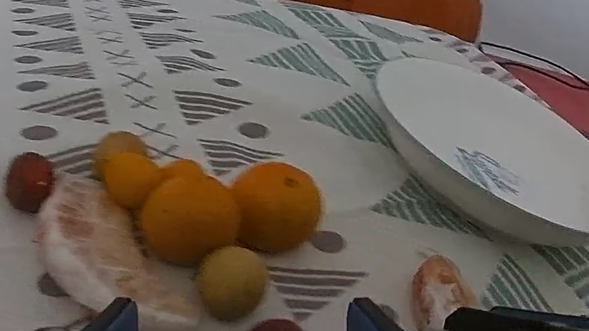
- If the photo were cut along a vertical line running between the long peeled pomelo segment and the yellow-green fruit at [231, 281], which piece would hold the yellow-green fruit at [231, 281], the right or left one?
[A] right [B] left
- [A]
- Suppose the small red fruit at [30, 182] gets carried past the yellow-green fruit at [231, 281] to its far side. Would it go left or right across the image?
[A] right [B] left
- [A]
